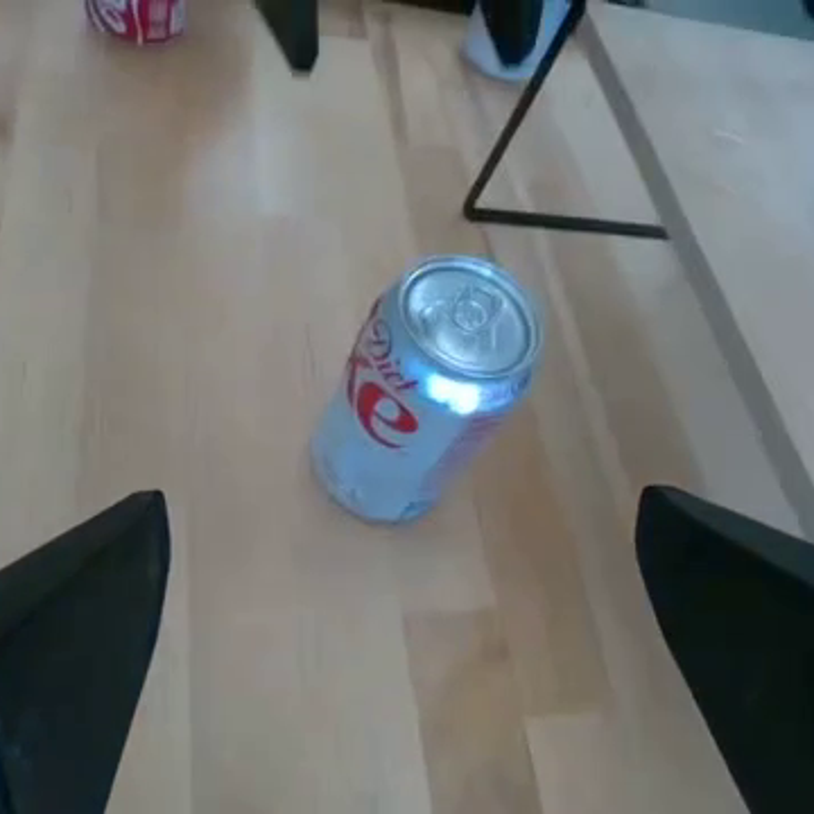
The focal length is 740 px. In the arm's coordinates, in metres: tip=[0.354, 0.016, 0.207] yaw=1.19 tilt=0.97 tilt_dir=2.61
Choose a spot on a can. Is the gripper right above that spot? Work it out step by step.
Can: pixel (446, 349)
Where the gripper would land: (241, 761)
Offset right in the image: about 0.048 m
Offset up in the image: about 0.113 m
Image right, in the arm's axes = (cos(yaw), sin(yaw)) = (cos(1.19), sin(1.19)) = (0.372, 0.928)
Image up, in the arm's axes = (-sin(yaw), cos(yaw)) = (-0.928, 0.372)
Move = offset right * image right + offset up * image up = 0.048 * (0.372, 0.928) + 0.113 * (-0.928, 0.372) = (-0.087, 0.087) m
Target = tip + move = (0.354, 0.016) + (-0.087, 0.087) = (0.267, 0.103) m
Distance to move = sqrt((-0.087)^2 + 0.087^2) = 0.123 m
Lined up (within 0.02 m)? 0.123 >= 0.02, so no
